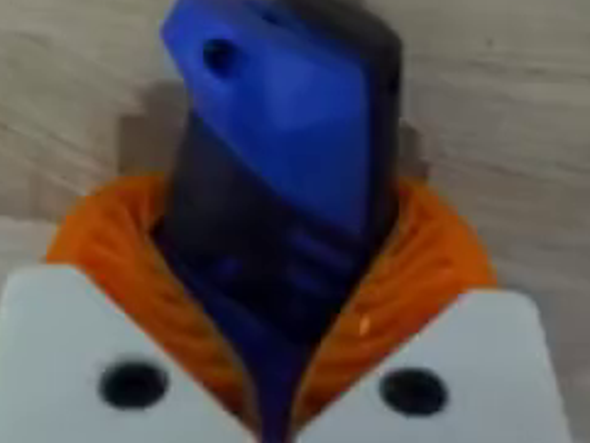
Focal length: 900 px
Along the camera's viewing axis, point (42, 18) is 18 cm out.
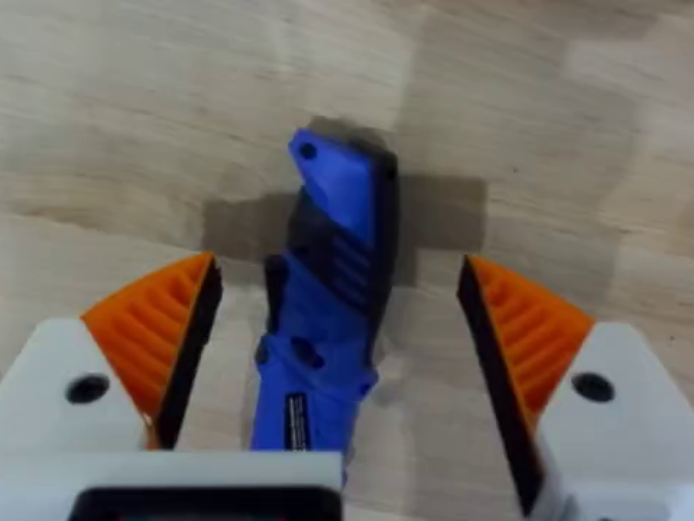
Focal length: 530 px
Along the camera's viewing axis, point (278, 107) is 23 cm out.
